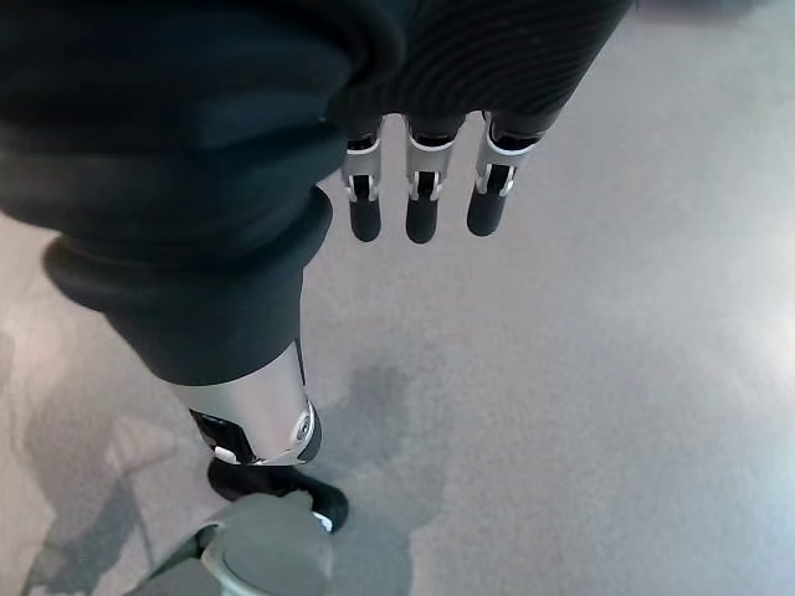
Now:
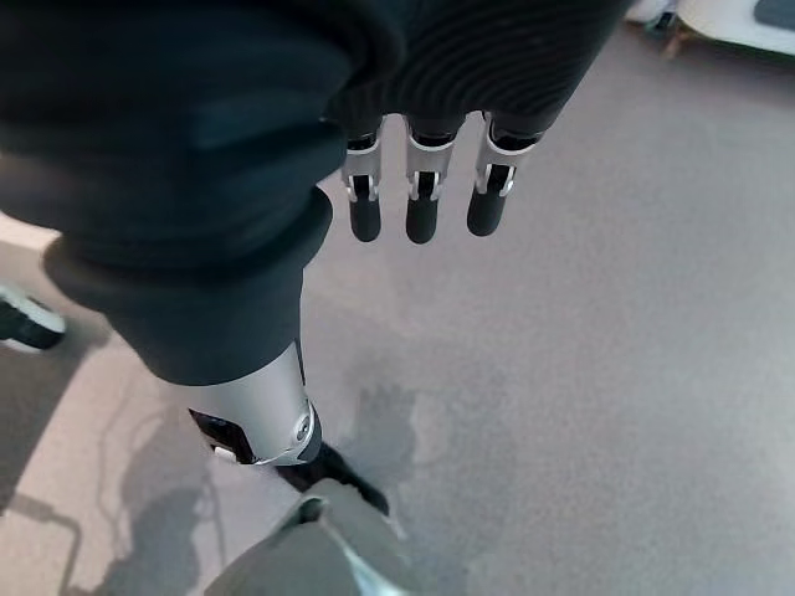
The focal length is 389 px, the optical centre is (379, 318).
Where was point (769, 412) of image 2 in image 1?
[682, 316]
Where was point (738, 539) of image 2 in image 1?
[676, 440]
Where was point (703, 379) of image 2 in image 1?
[618, 299]
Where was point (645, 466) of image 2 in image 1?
[581, 393]
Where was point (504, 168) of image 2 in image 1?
on the gripper
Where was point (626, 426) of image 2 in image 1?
[558, 360]
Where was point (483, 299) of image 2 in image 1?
[402, 267]
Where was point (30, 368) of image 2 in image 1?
out of view
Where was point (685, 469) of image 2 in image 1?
[617, 387]
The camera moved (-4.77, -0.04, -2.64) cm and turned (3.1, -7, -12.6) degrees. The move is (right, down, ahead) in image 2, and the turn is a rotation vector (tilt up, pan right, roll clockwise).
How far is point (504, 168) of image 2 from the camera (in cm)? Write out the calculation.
Match in image 1: it moves with the camera, so can't triangulate
Depth by eye ≈ 14.8 cm
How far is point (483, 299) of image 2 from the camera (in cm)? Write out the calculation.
Match in image 1: (402, 267)
Lens distortion: small
Corrected for the turn = (402, 267) rotated by (-3.1, 7, 12.6) degrees = (458, 299)
Disparity in x = 458 - 483 = -25 px
Pixels from centre = 458 - 379 = 79 px
Depth = (focal length × move right - pixels from centre × move ahead) / disparity = (389 × (-4.77) - 79 × (-2.64)) / (-25) = (-1855.53 - (-208.56)) / (-25) = -1646.97 / (-25) = 65.9 cm
